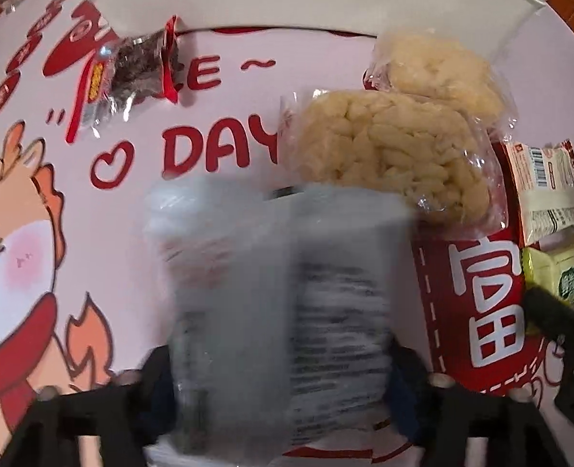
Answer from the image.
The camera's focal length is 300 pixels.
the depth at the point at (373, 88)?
15.7 cm
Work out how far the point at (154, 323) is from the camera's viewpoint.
12.1 cm
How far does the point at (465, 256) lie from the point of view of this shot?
13.2 cm
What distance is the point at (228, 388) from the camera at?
7.7 cm
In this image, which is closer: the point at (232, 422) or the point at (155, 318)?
the point at (232, 422)
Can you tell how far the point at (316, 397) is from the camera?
8.0 cm
